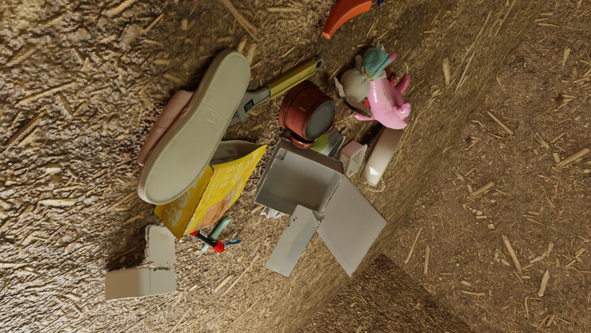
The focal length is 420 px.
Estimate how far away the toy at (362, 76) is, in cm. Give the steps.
Endpoints: (345, 103), (393, 58)
True size ≈ 15.7 cm
Size in the image = √((393 − 345)² + (103 − 58)²) = 66 px
Distance from the camera = focal length × true size / size in the image = 420 × 15.7 / 66 = 99.9 cm
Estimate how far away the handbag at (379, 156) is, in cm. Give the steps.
Endpoints: (393, 129), (367, 183)
True size ≈ 20.7 cm
Size in the image = √((393 − 367)² + (183 − 129)²) = 60 px
Distance from the camera = focal length × true size / size in the image = 420 × 20.7 / 60 = 144.9 cm
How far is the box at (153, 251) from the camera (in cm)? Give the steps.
Endpoints: (148, 225), (148, 296)
True size ≈ 13.7 cm
Size in the image = 296 − 225 = 71 px
Distance from the camera = focal length × true size / size in the image = 420 × 13.7 / 71 = 81.0 cm
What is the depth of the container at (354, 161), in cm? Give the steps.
Endpoints: (358, 142), (346, 176)
True size ≈ 11.4 cm
Size in the image = √((358 − 346)² + (176 − 142)²) = 36 px
Distance from the camera = focal length × true size / size in the image = 420 × 11.4 / 36 = 133.0 cm
